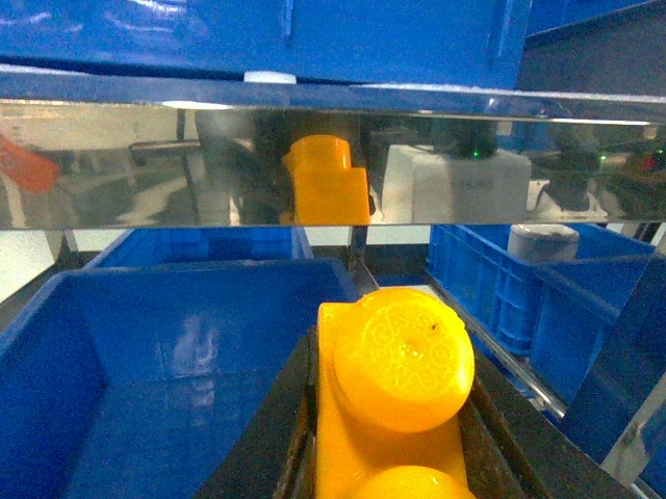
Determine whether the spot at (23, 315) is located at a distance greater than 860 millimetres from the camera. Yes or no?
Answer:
no
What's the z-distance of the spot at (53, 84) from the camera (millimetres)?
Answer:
149 millimetres
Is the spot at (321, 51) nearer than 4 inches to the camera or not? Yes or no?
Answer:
no
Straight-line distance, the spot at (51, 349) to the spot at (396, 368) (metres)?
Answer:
0.502 metres
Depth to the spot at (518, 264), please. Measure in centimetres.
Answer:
66.9 centimetres
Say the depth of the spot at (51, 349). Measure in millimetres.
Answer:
446 millimetres
